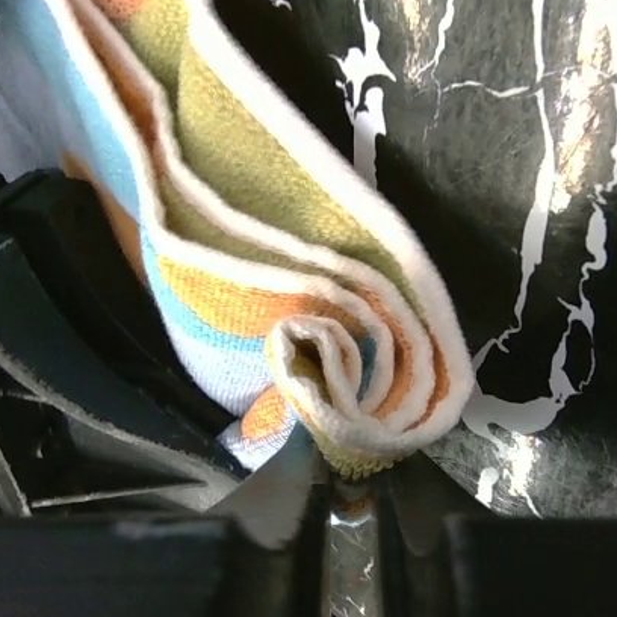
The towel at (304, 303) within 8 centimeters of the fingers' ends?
Yes.

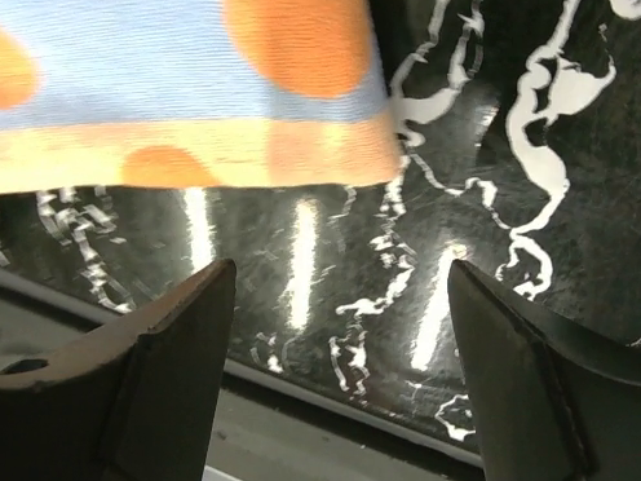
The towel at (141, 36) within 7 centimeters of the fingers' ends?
No.

